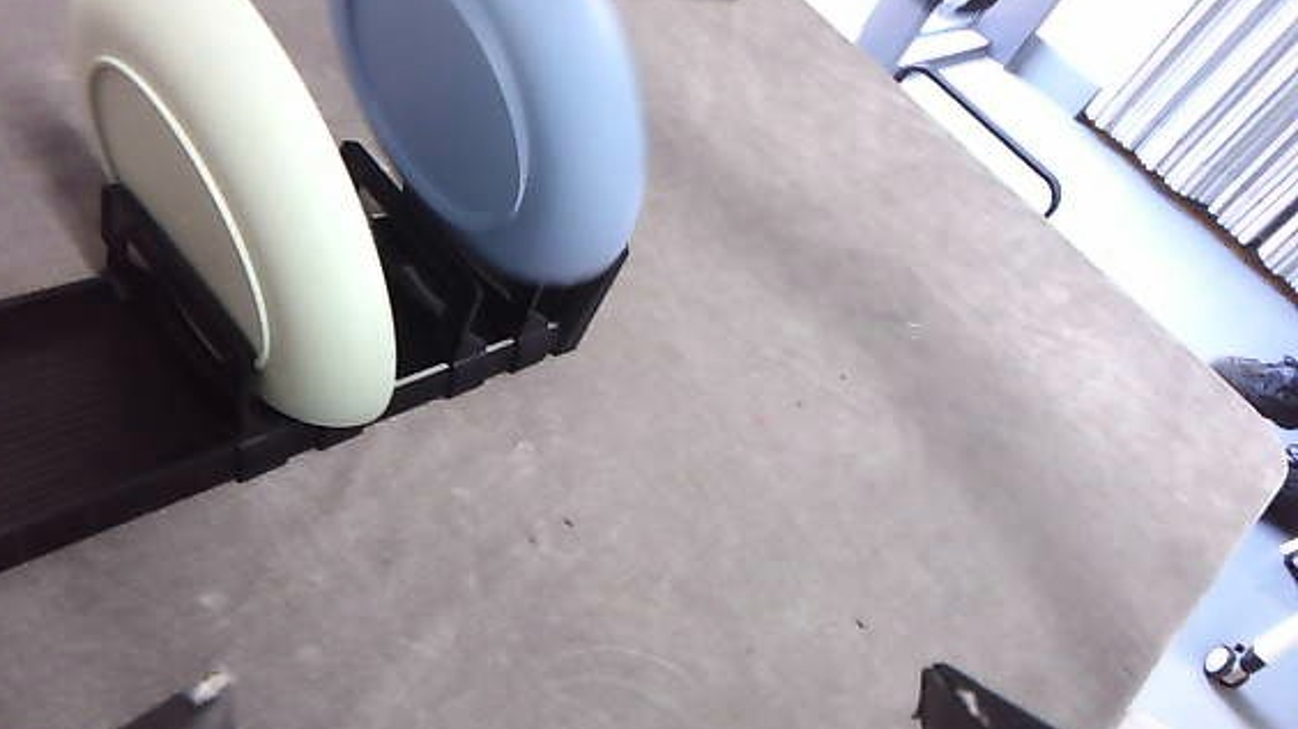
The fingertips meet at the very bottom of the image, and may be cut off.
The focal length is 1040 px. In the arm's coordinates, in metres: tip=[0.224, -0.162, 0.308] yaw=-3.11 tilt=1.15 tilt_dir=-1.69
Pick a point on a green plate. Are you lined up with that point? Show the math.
Green plate: pixel (238, 173)
Where the gripper would land if lowered straight down: below the image
Offset right in the image ≈ -0.080 m
Offset up in the image ≈ 0.226 m
Image right, in the arm's axes = (cos(yaw), sin(yaw)) = (cos(-3.11), sin(-3.11)) = (-1.000, -0.032)
Image up, in the arm's axes = (-sin(yaw), cos(yaw)) = (0.032, -1.000)
Move = offset right · image right + offset up · image up = -0.080 · (-1.000, -0.032) + 0.226 · (0.032, -1.000) = (0.087, -0.223) m
Goal = tip + move = (0.224, -0.162) + (0.087, -0.223) = (0.311, -0.385) m
Length of the move = √(0.087² + (-0.223)²) = 0.239 m
Lined up (within 0.02 m)? 0.239 ≥ 0.02, so no
